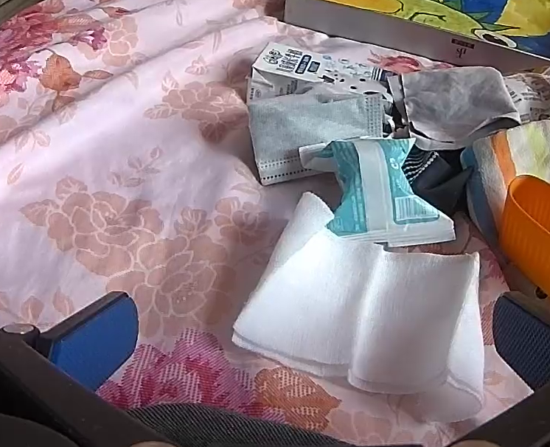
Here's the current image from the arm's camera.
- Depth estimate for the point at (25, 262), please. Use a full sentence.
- The point at (25, 262) appears at a camera distance of 27.9 cm.
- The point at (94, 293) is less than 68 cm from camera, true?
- yes
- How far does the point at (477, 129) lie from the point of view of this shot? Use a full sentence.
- Relative to the camera, the point at (477, 129) sits at a depth of 34.5 cm.
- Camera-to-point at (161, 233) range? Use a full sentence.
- The point at (161, 233) sits 31.3 cm from the camera.
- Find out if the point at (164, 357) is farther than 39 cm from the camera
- no
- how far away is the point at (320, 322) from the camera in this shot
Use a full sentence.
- Seen from the camera, the point at (320, 322) lies at a depth of 26.7 cm.
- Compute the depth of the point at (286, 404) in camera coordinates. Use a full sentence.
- The point at (286, 404) has a depth from the camera of 24.1 cm.
